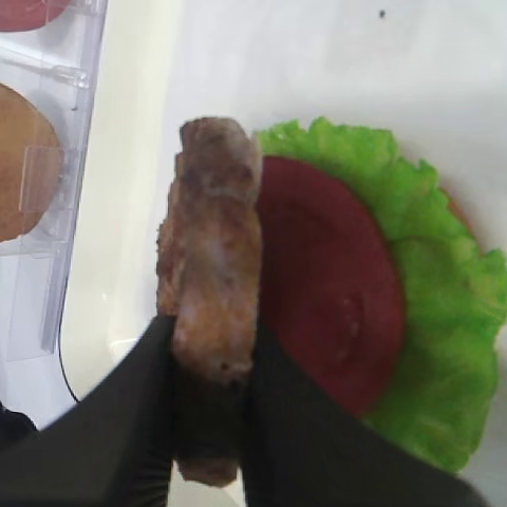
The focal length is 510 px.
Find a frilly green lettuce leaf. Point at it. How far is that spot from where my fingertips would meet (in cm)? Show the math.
Where the fingertips would meet: pixel (212, 343), depth: about 12.2 cm
Frilly green lettuce leaf: pixel (433, 409), depth: about 12.9 cm
Forward = object depth - fingertip depth = 12.9 - 12.2 = 0.7 cm
Right of the fingertips: about 5.5 cm
Down from the fingertips: about 1.8 cm
Straight-line distance = sqrt(forward^2 + right^2 + down^2) = sqrt(0.7^2 + 5.5^2 + 1.8^2) = 5.8 cm
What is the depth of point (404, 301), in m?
0.13
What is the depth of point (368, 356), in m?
0.14
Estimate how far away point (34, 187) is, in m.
0.30
